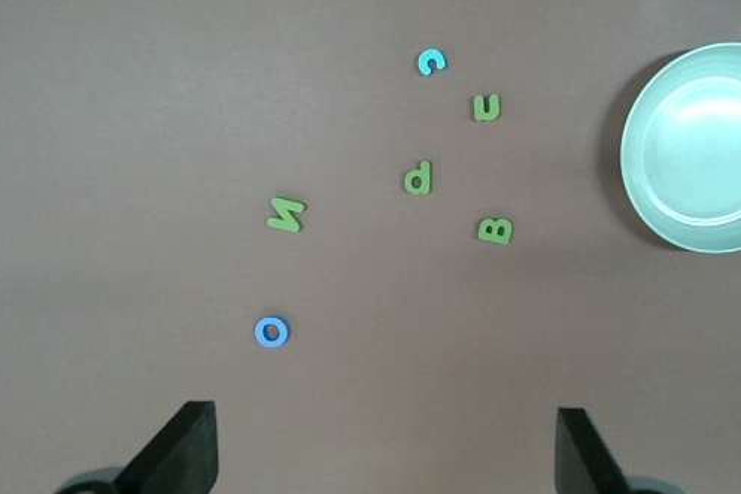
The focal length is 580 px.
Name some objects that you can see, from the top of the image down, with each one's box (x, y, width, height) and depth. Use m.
- blue letter: [417, 49, 30, 27], 0.545 m
- green letter: [473, 94, 28, 28], 0.555 m
- green letter: [404, 161, 27, 33], 0.569 m
- green letter: [267, 197, 40, 36], 0.569 m
- green letter: [477, 218, 36, 27], 0.576 m
- blue letter: [255, 315, 34, 33], 0.589 m

